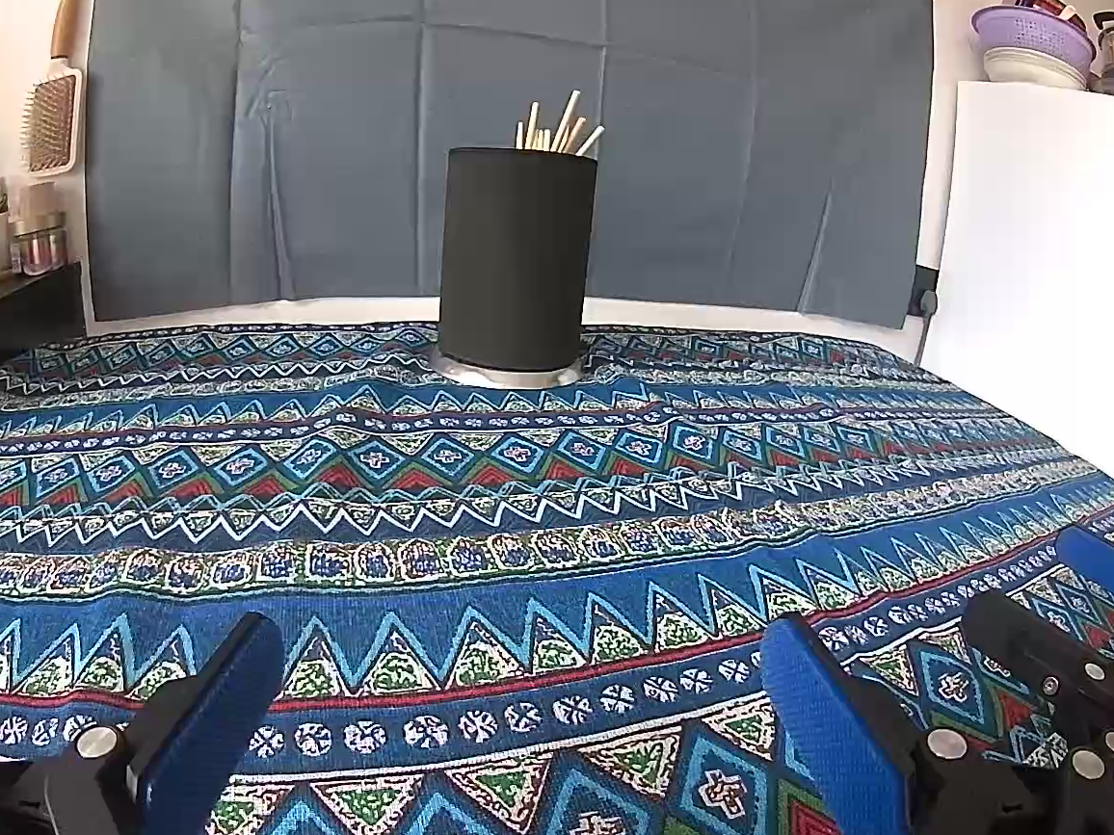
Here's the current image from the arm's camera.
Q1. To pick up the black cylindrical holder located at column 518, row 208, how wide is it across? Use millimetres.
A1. About 101 mm

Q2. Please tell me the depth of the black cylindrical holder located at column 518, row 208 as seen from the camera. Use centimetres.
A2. About 36.6 cm

